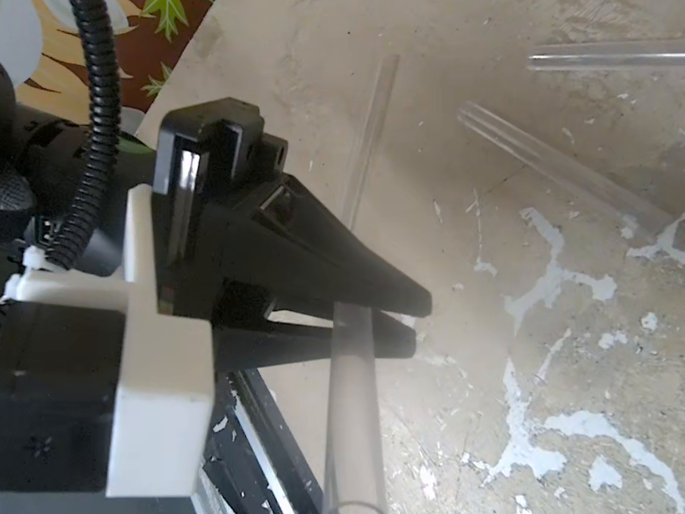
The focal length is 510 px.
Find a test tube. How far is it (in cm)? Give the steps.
Location: (593, 189)
Edge pixels: (459, 111), (663, 228)
Apparent span = sqrt((663 - 459)**2 + (228 - 111)**2) = 235 px
Actual span ~ 14.7 cm
Depth = focal length * actual span / apparent span = 510 * 14.7 / 235 = 31.9 cm
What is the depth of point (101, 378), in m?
0.10
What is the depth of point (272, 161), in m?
0.20
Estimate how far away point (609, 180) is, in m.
0.29
